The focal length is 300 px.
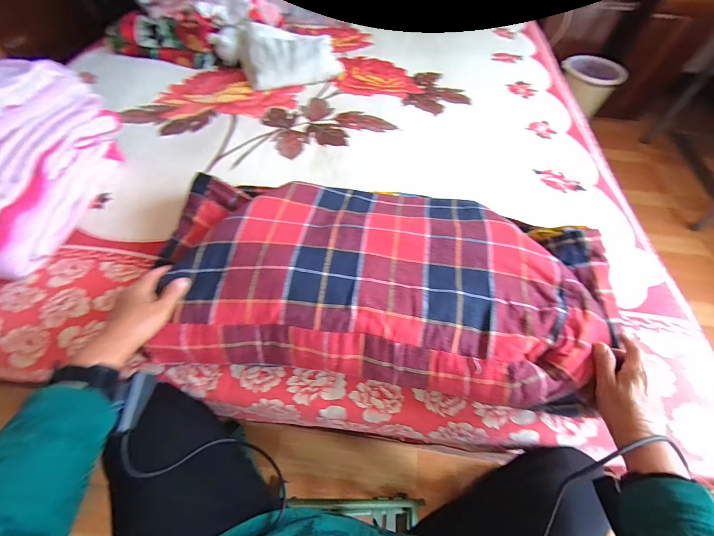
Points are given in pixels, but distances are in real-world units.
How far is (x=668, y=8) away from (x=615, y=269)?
1455 millimetres

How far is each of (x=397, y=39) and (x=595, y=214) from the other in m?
1.02

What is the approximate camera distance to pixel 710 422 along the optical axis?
48.4cm

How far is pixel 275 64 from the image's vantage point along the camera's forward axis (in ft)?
3.15

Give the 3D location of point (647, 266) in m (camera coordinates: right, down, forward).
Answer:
(0.593, -0.003, 0.622)

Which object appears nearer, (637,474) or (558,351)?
(637,474)

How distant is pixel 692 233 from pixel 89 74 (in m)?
2.24

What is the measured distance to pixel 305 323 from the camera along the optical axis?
42.4cm

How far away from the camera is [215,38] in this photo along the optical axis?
1.02 meters

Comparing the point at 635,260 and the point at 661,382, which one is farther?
the point at 635,260

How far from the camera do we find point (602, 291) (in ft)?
1.66

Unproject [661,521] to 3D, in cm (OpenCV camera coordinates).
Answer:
(28.9, 24.0, 28.9)

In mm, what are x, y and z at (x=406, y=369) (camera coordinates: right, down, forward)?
(69, 142, 426)

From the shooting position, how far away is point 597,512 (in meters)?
0.38

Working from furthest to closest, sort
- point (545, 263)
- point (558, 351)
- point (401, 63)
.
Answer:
point (401, 63), point (545, 263), point (558, 351)

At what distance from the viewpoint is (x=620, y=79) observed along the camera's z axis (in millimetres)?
1400

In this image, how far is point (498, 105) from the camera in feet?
3.15

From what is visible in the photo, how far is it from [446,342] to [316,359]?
185 mm

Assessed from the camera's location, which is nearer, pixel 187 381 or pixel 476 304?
pixel 476 304

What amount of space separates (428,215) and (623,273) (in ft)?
1.39

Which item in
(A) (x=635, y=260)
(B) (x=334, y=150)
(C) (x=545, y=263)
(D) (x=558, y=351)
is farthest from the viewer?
(B) (x=334, y=150)

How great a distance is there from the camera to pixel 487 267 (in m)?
0.48

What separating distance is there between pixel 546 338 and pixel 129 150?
958 millimetres
